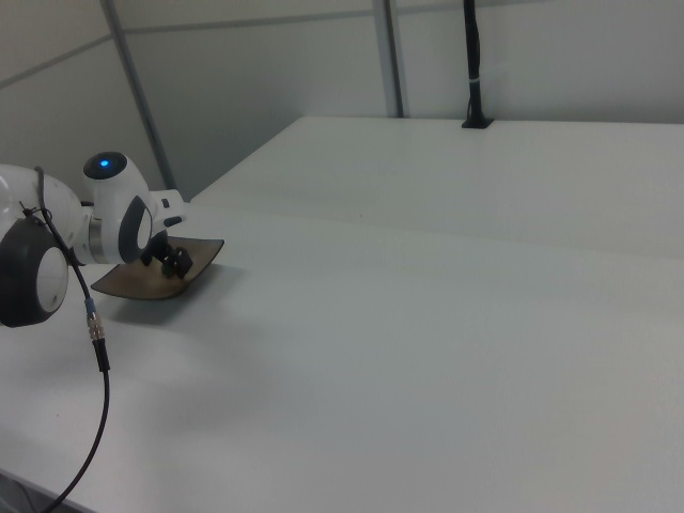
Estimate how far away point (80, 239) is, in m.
1.027
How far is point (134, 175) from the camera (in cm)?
106.9
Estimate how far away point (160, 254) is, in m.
1.265
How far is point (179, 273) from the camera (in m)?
1.318
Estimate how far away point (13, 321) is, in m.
0.656
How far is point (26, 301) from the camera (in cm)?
64.3
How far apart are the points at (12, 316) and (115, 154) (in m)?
0.478
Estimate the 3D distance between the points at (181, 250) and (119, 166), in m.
0.251
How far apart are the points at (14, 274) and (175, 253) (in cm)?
61.7
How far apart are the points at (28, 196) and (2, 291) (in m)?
0.145
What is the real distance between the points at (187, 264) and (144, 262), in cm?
11.1
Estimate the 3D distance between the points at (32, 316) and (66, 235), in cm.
18.3
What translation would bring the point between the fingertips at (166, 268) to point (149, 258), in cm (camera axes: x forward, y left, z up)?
-0.1, 3.5, 2.2
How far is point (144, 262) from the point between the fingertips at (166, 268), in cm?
4.5
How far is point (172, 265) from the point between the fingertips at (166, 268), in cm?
7.3
